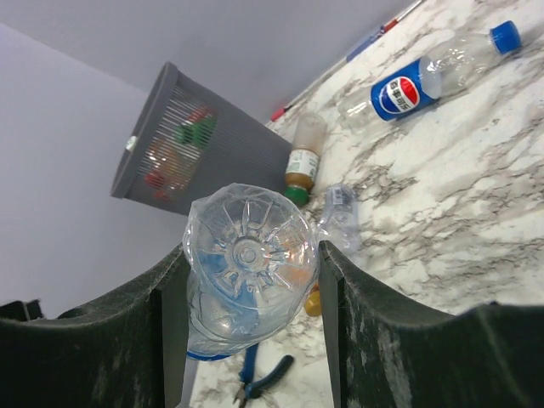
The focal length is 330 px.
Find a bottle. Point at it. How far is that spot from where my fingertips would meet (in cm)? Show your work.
Where the fingertips would meet: pixel (261, 250), depth ~ 14.9 cm
Bottle: pixel (456, 64), depth ~ 39.5 cm
Ahead = object depth - fingertip depth = 39.5 - 14.9 = 24.6 cm
Right of the fingertips ~ 22.3 cm
Down from the fingertips ~ -19.0 cm
Straight-line distance = sqrt(ahead**2 + right**2 + down**2) = sqrt(24.6**2 + 22.3**2 + (-19.0)**2) = 38.3 cm
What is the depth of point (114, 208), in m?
0.77
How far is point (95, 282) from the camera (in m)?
0.71
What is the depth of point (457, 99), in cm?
41.2
